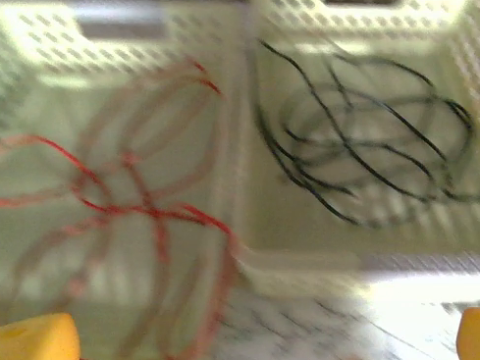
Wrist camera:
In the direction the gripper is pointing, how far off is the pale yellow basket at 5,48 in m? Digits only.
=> 0.275
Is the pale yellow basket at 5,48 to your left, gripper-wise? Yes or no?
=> yes
